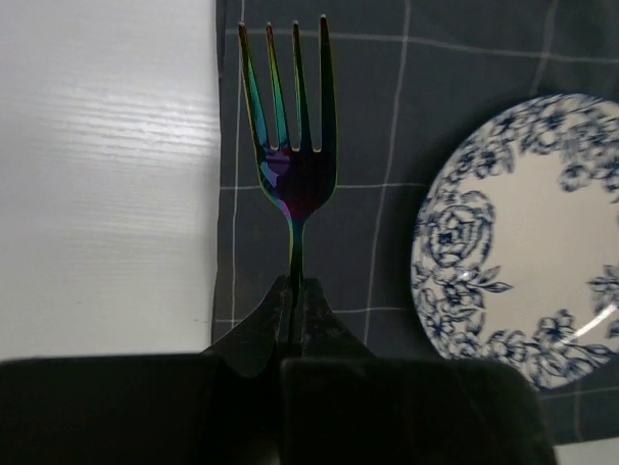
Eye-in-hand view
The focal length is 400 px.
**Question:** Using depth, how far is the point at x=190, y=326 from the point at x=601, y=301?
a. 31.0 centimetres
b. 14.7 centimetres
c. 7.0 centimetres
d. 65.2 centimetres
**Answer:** a

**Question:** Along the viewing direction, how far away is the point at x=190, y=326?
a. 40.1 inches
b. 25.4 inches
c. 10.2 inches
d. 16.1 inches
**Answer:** c

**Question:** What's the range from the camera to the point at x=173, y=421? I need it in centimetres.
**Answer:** 3.2 centimetres

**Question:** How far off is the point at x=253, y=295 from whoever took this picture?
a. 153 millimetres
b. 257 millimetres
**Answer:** b

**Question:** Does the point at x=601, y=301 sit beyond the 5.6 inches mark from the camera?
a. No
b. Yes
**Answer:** b

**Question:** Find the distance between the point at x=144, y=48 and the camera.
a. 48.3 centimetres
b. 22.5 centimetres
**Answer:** b

